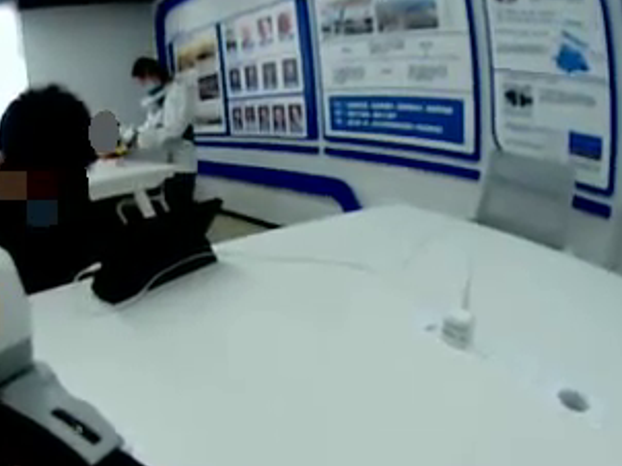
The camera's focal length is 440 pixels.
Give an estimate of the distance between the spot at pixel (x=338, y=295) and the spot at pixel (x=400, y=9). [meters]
2.26

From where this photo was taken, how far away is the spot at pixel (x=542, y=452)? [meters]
0.32

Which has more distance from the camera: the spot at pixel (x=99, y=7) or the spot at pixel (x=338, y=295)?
spot at pixel (x=99, y=7)

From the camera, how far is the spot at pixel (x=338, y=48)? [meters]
2.73

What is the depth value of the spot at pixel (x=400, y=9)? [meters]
2.30

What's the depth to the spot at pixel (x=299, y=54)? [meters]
3.01

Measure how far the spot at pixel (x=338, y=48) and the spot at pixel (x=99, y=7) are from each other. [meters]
3.05

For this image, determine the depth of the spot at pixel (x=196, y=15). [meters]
3.82

